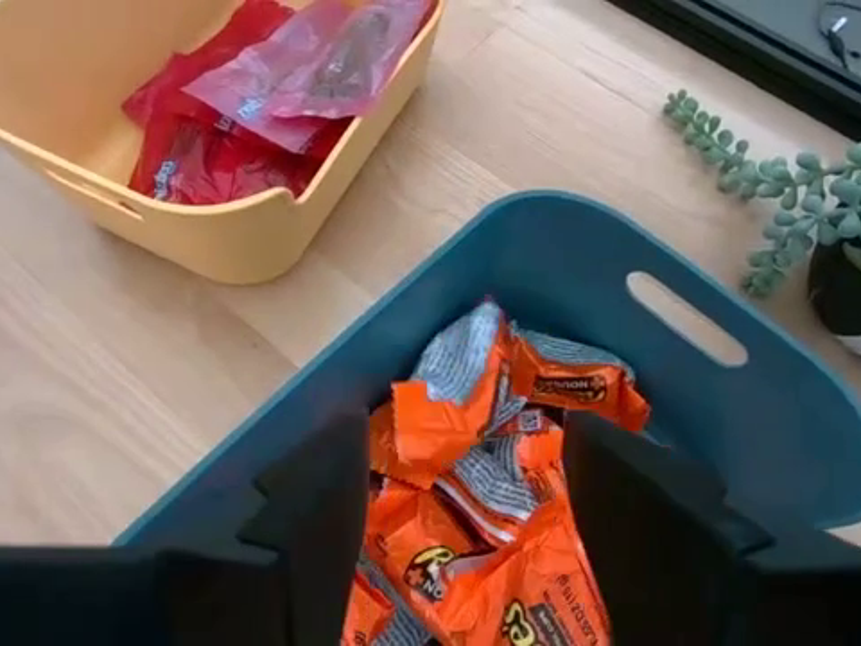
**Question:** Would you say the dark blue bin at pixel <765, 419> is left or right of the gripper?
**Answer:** Right

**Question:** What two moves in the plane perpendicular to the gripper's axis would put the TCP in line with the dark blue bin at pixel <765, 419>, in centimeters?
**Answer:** 10.6 centimeters right, 4.1 centimeters down

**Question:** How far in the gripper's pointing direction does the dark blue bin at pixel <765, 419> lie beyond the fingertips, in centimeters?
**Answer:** 7.5 centimeters

